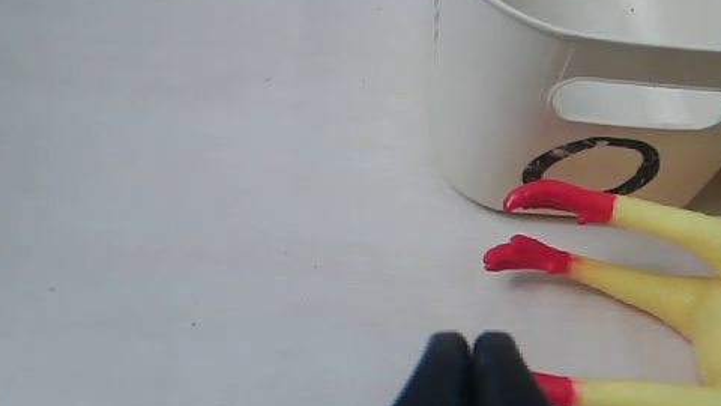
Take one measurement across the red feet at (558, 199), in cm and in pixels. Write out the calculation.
Real span ≈ 4.5 cm
Opposite edges: (511, 192), (614, 209)
Span in the image = √((614 − 511)² + (209 − 192)²) = 104 px
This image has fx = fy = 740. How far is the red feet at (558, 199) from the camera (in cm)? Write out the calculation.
Distance from the camera = focal length × real span / span in the image = 740 × 4.5 / 104 = 32.0 cm
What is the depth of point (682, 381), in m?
0.361
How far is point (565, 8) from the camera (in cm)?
50.1
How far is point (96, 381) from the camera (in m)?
0.317
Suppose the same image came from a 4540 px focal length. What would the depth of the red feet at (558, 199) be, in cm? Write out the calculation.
Distance from the camera = focal length × real span / span in the image = 4540 × 4.5 / 104 = 196.4 cm
